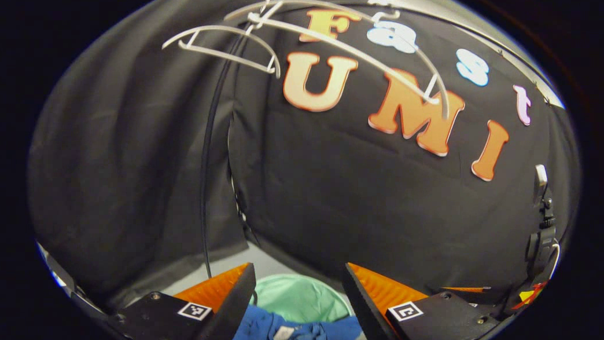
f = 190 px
Depth comparison between the spot at pixel [152, 132] and the spot at pixel [336, 217]: which is farther? Use a full sentence. -> Of the spot at pixel [152, 132] and the spot at pixel [336, 217], the one sitting further away is the spot at pixel [336, 217].
Depth estimate for the spot at pixel [360, 247], please. (in millimetres) A rough figure will do. Use a full sentence. -> From the look of it, the spot at pixel [360, 247] is 775 mm from the camera.
When you look at this picture and think about how far things are from the camera, which would you say is nearer, the spot at pixel [373, 151] or the spot at pixel [293, 214]? Use a full sentence. -> Out of the spot at pixel [373, 151] and the spot at pixel [293, 214], closest to the camera is the spot at pixel [373, 151].
distance camera the spot at pixel [330, 98]
(in millimetres) A rough figure will do. Use a full sentence. -> The estimated depth of the spot at pixel [330, 98] from the camera is 680 mm.
Estimate the distance from the camera to the spot at pixel [150, 189]. (in millimetres) A rough figure will do. Use a full sentence. -> The depth of the spot at pixel [150, 189] is 560 mm.
What's the 3D distance the spot at pixel [336, 217] to the spot at pixel [152, 132]? (in millimetres) A rough figure will do. Use a full sentence. -> Taking depth into account, the spot at pixel [336, 217] and the spot at pixel [152, 132] are 863 mm apart.
